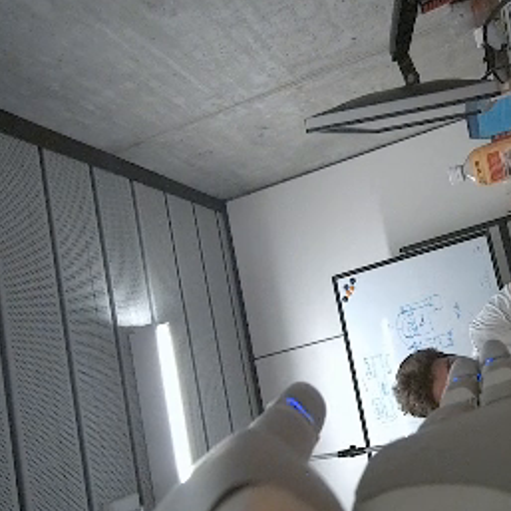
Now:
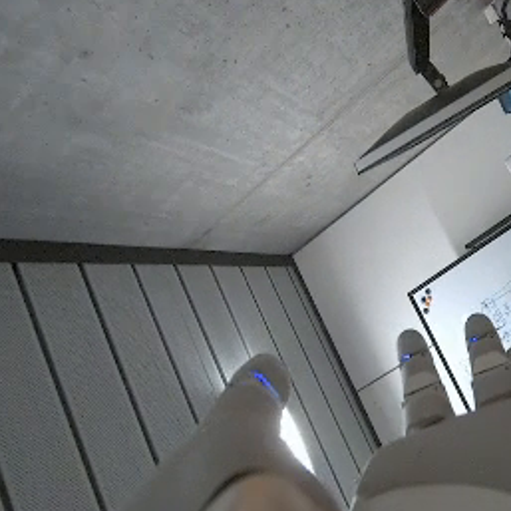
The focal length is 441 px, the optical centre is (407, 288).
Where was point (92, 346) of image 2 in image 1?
out of view
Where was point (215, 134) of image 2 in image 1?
[173, 43]
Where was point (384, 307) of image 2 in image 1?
[306, 283]
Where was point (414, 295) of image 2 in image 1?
[338, 280]
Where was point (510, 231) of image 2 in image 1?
[444, 249]
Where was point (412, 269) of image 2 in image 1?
[343, 254]
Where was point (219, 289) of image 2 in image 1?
[135, 208]
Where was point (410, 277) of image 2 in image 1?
[339, 261]
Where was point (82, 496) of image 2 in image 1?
out of view
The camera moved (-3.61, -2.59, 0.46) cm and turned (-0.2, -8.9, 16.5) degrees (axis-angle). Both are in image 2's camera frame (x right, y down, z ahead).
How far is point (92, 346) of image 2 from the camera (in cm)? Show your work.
Same point in image 1: out of view, so can't triangulate
Depth by eye ≈ 145.0 cm
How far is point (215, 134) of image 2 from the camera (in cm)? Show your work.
Same point in image 1: (173, 43)
Lens distortion: small, but non-square pixels can throw off triangulation
Depth by eye ≈ 146.5 cm
